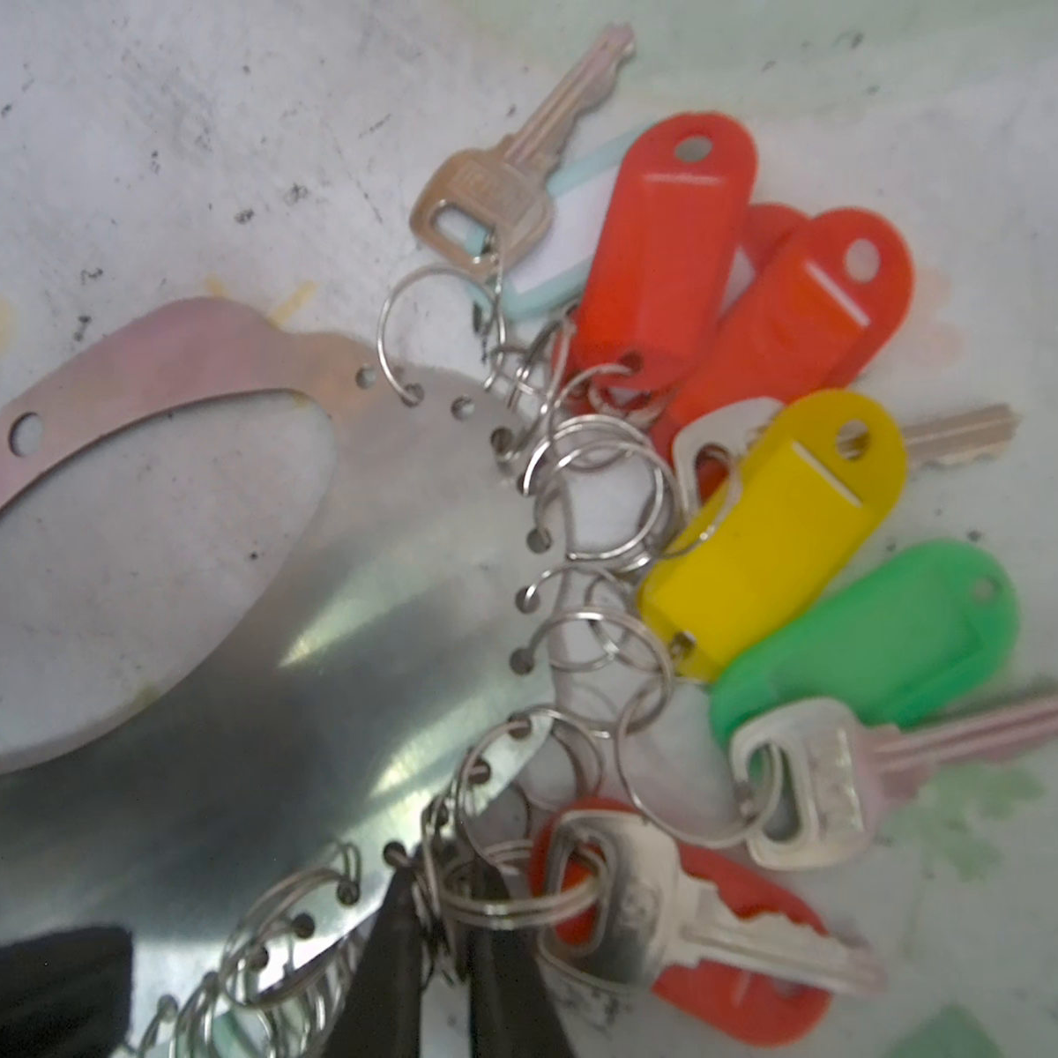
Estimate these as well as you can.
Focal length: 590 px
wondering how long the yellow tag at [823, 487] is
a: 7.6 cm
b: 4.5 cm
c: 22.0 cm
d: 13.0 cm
b
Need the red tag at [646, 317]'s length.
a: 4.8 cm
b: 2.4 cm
a
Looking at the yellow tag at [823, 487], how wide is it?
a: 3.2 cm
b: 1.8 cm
b
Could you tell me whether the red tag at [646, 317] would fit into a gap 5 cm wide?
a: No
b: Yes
b
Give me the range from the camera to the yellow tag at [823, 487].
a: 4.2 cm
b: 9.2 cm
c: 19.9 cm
b
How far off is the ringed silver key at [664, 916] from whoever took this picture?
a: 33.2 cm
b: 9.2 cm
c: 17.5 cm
b
